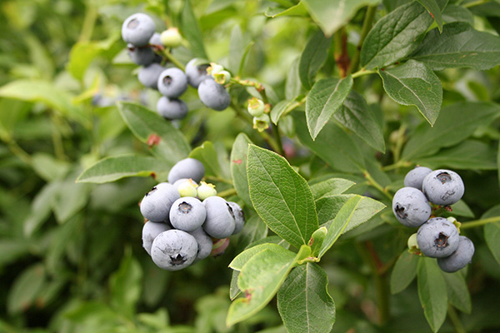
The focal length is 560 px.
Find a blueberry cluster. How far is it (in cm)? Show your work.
Position in the image: (187, 218)
Opposite edges: (167, 270), (202, 165)
Apparent size = √((202 - 167)² + (270 - 165)²) = 111 px
Real size ≈ 3.8 cm
Distance = focal length × real size / apparent size = 560 × 3.8 / 111 = 19.2 cm
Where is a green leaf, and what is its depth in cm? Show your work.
Position in the image: (281, 196)
Opposite edges: (251, 145), (307, 243)
Apparent size = √((307 - 251)² + (243 - 145)²) = 113 px
Real size ≈ 3.8 cm
Distance = focal length × real size / apparent size = 560 × 3.8 / 113 = 18.8 cm
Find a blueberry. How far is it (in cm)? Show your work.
Position in the image: (173, 250)
Opposite edges: (151, 255), (197, 245)
Apparent size = √((197 - 151)² + (255 - 245)²) = 47 px
Real size ≈ 1.6 cm
Distance = focal length × real size / apparent size = 560 × 1.6 / 47 = 19.1 cm
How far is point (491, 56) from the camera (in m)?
0.206
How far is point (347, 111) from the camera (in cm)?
22.4
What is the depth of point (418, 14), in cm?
20.5
